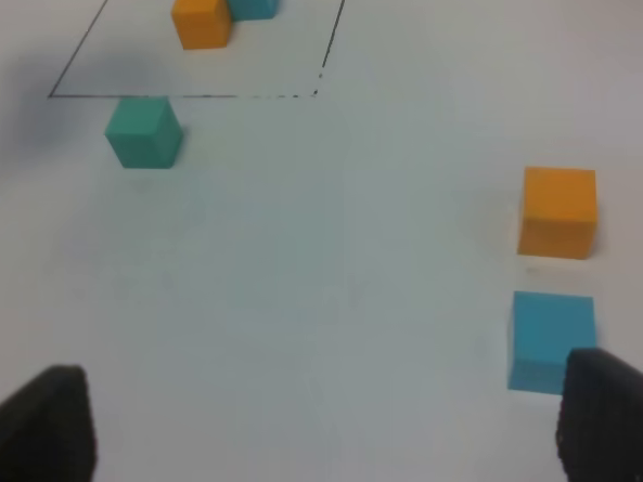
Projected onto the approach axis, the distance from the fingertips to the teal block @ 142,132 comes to 0.353m.
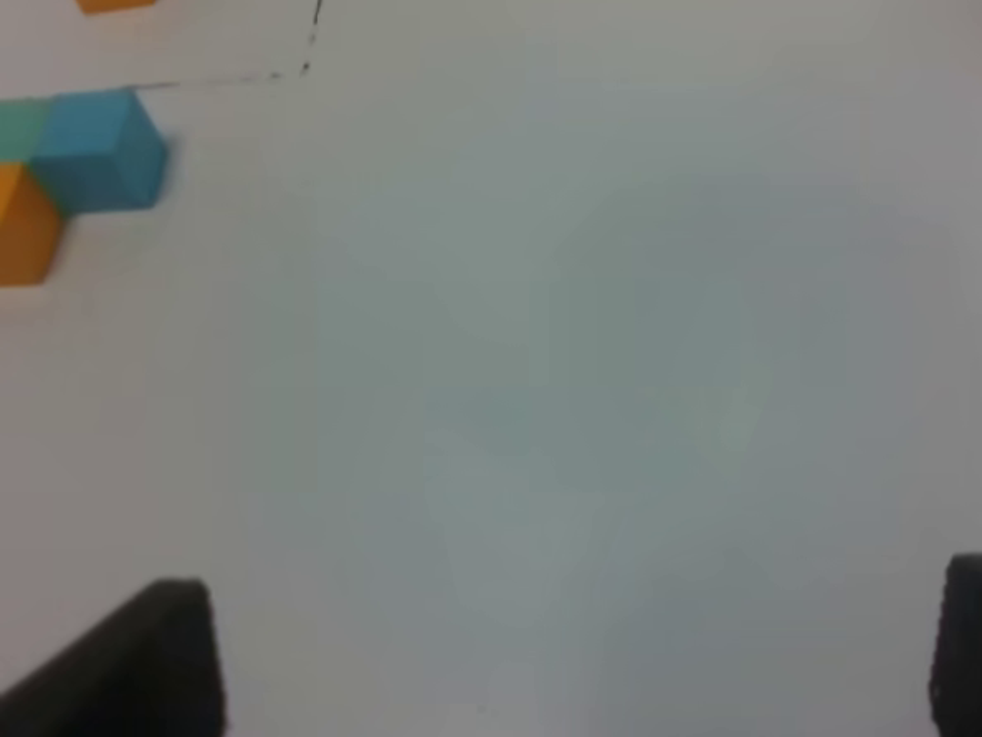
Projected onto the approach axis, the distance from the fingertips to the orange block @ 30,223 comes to 0.332m.
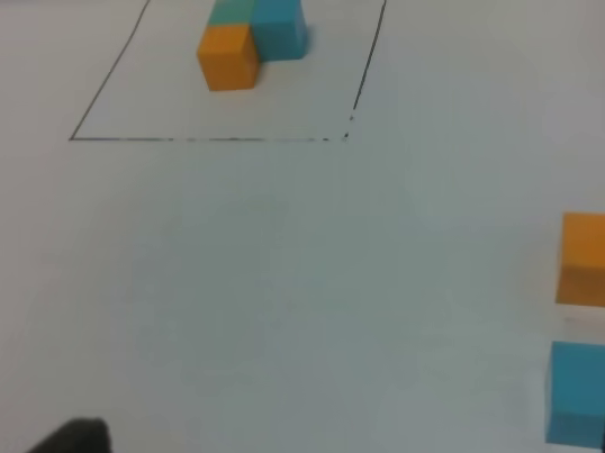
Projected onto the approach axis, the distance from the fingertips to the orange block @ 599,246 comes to 0.245m.
